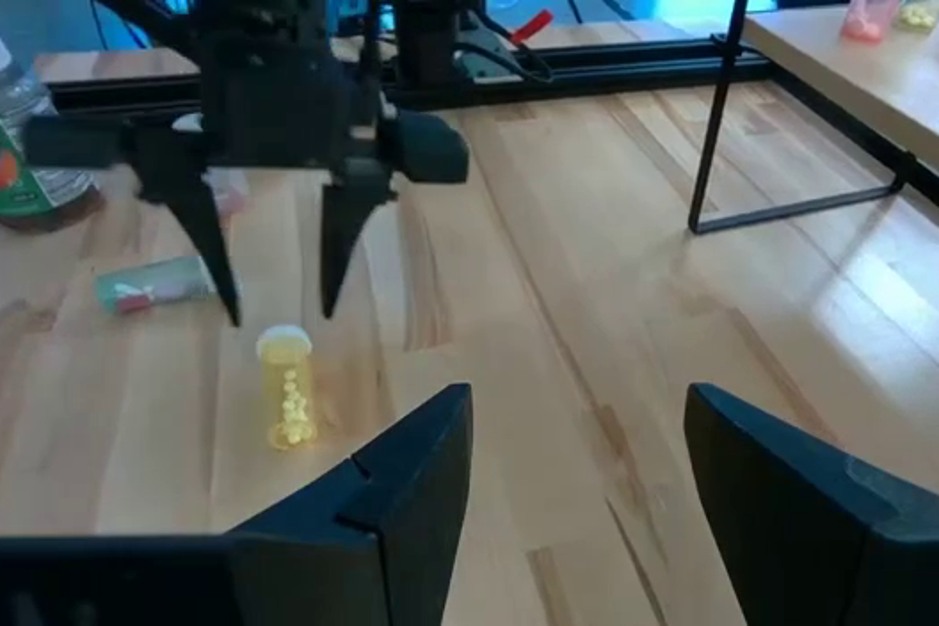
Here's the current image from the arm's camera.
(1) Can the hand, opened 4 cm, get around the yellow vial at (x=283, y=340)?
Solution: yep
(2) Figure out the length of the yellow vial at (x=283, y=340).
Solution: I make the yellow vial at (x=283, y=340) about 6.3 cm.
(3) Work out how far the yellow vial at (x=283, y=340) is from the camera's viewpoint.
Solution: I'd say 30.2 cm.
